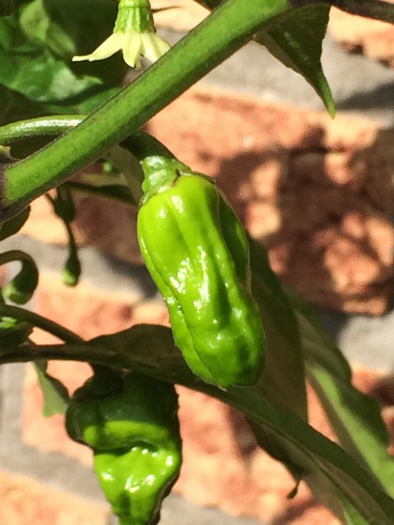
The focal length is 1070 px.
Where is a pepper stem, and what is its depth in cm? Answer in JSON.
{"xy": [154, 163], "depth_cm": 17.2}
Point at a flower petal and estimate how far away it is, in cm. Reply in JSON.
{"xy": [104, 48], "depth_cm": 19.5}
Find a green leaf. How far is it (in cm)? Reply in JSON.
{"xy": [278, 336], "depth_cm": 21.9}
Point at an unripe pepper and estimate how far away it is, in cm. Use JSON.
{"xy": [201, 271], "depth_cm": 17.2}
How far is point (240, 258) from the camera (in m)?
0.18
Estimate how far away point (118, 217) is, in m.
0.32
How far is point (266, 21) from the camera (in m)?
0.15
